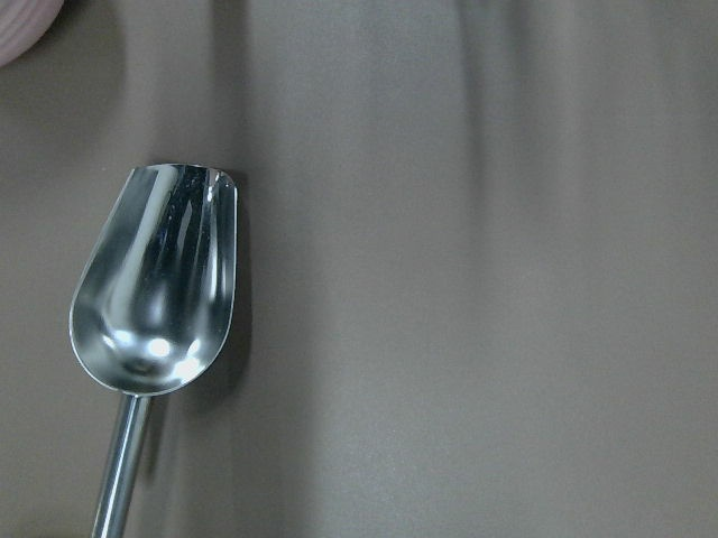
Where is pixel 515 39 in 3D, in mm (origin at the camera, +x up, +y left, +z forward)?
(129, -88, 293)

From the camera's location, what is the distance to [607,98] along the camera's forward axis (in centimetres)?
29.0

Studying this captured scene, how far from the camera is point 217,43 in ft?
0.995

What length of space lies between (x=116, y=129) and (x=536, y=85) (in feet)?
0.804

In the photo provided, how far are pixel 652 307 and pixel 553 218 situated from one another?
7.5cm

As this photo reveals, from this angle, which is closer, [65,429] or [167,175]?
[167,175]

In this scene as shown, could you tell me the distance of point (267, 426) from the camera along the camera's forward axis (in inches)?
11.90

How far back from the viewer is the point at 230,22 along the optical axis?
0.303m

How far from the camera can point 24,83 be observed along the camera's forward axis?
1.017ft

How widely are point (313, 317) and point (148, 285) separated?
91 mm

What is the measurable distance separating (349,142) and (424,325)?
11.4cm

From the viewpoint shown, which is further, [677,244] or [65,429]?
[65,429]

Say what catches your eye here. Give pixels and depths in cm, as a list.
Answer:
- metal scoop (157, 287): 26.9 cm

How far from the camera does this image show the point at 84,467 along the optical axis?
309 millimetres

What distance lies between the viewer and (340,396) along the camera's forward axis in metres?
0.300

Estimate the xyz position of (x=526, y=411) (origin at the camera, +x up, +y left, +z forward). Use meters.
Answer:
(-0.082, -0.094, 0.295)

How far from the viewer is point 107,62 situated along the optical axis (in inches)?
12.09
